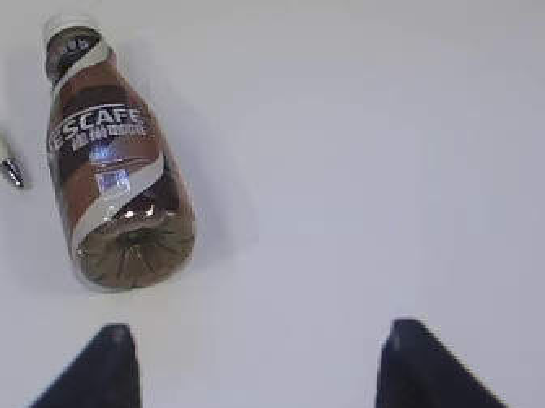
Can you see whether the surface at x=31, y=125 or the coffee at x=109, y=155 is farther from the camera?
the surface at x=31, y=125
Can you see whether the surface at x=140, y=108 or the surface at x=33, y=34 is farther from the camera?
the surface at x=33, y=34
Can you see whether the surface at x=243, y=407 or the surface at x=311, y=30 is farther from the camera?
the surface at x=311, y=30
